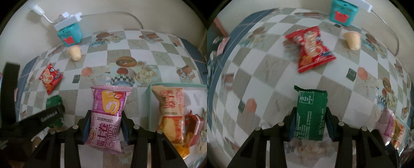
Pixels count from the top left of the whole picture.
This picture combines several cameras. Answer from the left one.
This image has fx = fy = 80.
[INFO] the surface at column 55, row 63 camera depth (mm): 251
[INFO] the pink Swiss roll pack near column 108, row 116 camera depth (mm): 92
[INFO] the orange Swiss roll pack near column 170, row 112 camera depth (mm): 74
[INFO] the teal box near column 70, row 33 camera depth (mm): 216
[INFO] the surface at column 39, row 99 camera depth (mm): 202
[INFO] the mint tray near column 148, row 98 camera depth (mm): 124
